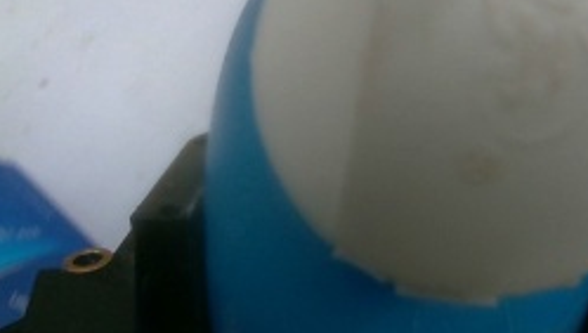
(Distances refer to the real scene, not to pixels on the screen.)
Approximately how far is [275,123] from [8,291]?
8.97 inches

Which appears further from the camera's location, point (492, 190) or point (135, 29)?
point (135, 29)

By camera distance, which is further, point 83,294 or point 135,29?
point 135,29

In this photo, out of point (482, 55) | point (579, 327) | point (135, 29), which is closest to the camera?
point (482, 55)

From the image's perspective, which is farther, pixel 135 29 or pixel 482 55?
pixel 135 29

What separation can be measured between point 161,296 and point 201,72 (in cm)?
32.7

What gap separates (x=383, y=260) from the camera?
0.064 metres

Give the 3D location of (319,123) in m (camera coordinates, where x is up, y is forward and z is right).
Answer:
(0.005, 0.063, 0.003)

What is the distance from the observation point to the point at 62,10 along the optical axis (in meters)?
0.400

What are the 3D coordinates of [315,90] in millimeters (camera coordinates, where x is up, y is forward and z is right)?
(9, 63, 3)

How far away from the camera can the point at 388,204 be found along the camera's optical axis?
0.060 m

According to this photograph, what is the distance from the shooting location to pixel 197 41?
15.47 inches

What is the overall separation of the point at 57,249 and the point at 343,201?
0.305 meters

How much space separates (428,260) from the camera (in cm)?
6.2

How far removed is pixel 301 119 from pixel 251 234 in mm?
18

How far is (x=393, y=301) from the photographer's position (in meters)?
0.067

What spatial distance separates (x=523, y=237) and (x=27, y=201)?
35.1 cm

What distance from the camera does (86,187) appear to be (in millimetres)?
389

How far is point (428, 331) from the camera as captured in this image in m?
0.068

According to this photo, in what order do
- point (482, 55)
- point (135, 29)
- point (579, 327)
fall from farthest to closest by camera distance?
point (135, 29)
point (579, 327)
point (482, 55)

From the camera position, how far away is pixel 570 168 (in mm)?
56

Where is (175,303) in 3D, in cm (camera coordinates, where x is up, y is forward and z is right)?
(-2.1, 8.1, -1.8)
